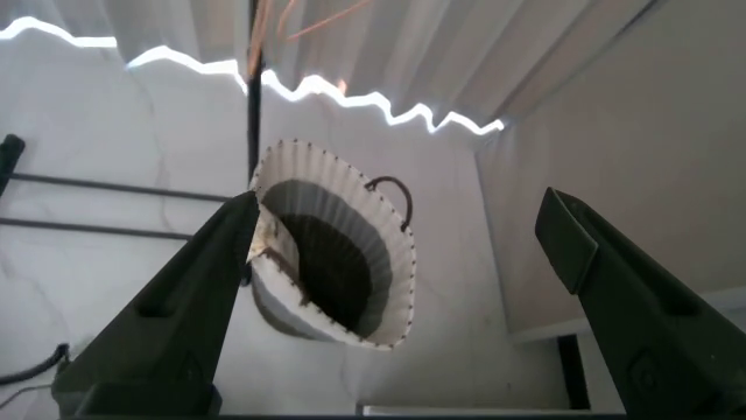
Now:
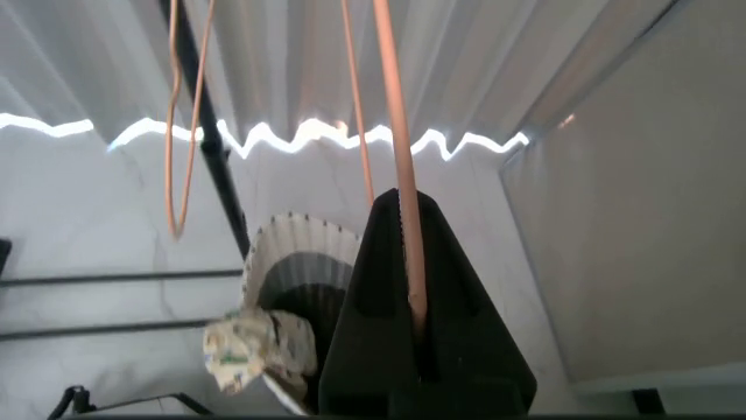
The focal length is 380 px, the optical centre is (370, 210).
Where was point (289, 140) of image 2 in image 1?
[292, 89]
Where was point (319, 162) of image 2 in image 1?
[317, 116]
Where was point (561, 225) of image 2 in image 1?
[521, 200]
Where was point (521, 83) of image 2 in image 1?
[505, 72]
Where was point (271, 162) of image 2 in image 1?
[273, 107]
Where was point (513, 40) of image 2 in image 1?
[502, 30]
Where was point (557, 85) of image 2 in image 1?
[535, 79]
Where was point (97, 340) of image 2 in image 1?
[99, 238]
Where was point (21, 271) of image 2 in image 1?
[32, 168]
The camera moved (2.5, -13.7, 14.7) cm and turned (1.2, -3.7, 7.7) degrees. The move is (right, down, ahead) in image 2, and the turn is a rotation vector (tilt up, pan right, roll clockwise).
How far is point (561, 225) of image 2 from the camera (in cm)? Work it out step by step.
In image 1: (521, 200)
Lens distortion: small
With the camera's turn undone = (521, 200) rotated by (-1.2, 3.7, -7.7) degrees = (548, 185)
Parallax in y = 185 − 225 = -40 px
Pixels from centre = 185 − 210 = -25 px
Depth = (focal length × move down − pixels from centre × move ahead) / parallax = (380 × (-13.7) − (-25) × 14.7) / (-40) = (-5206 − (-367.5)) / (-40) = -4838.5 / (-40) = 121.0 cm
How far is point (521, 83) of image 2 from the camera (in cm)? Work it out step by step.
In image 1: (505, 72)
Lens distortion: small
With the camera's turn undone = (505, 72) rotated by (-1.2, 3.7, -7.7) degrees = (512, 59)
Parallax in y = 59 − 83 = -24 px
Pixels from centre = 59 − 210 = -151 px
Depth = (focal length × move down − pixels from centre × move ahead) / parallax = (380 × (-13.7) − (-151) × 14.7) / (-24) = (-5206 − (-2219.7)) / (-24) = -2986.3 / (-24) = 124.4 cm
